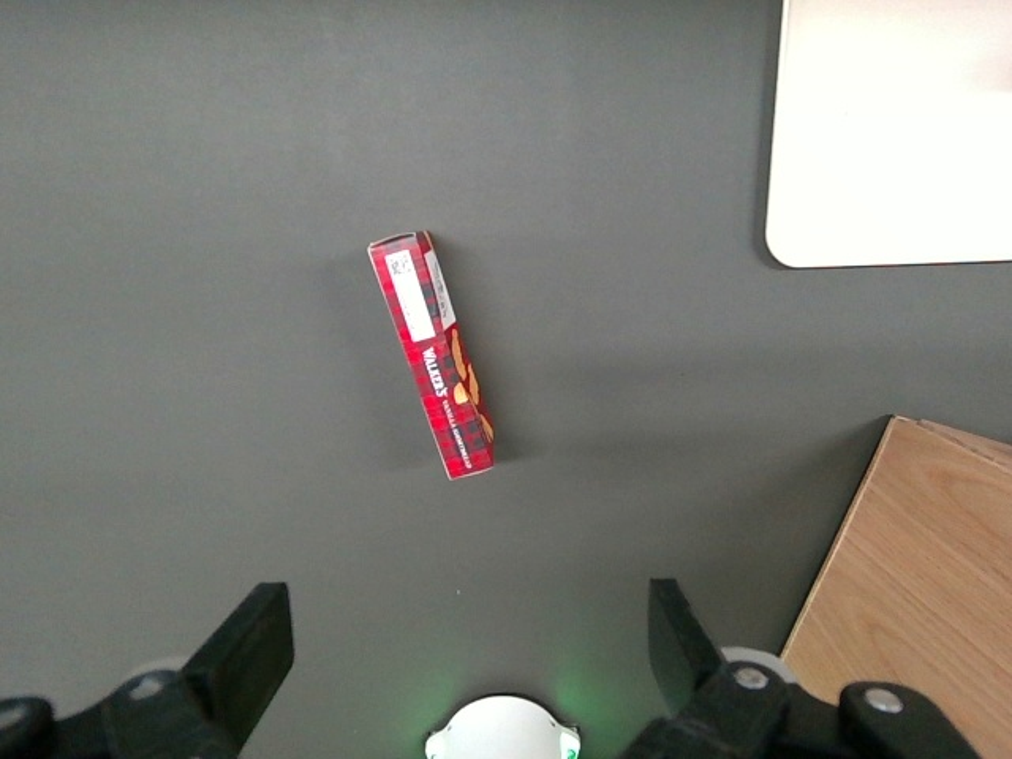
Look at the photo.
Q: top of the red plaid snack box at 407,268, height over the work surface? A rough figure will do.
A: It reaches 97 millimeters.
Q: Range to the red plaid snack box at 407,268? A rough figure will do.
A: About 499 millimeters from the camera.
